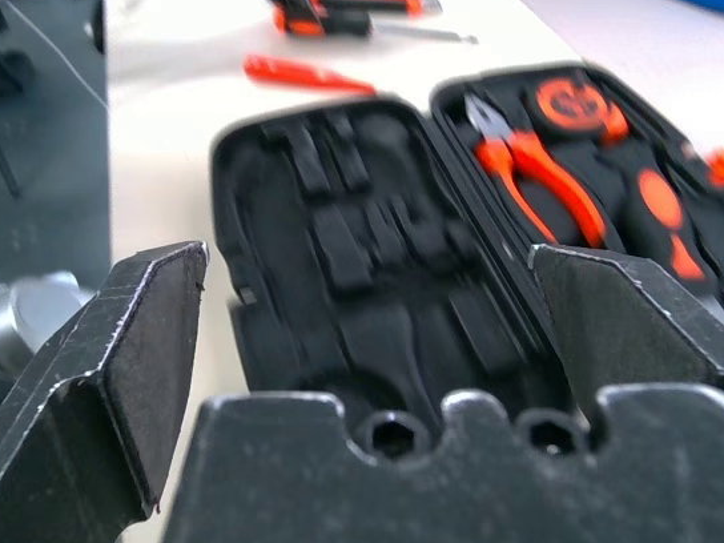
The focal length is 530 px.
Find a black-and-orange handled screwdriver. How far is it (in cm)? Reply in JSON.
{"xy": [654, 222], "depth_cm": 28.3}
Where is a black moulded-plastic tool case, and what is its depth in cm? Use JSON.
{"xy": [373, 246], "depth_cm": 28.4}
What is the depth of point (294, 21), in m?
0.448
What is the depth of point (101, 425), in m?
0.061
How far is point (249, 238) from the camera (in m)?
0.289
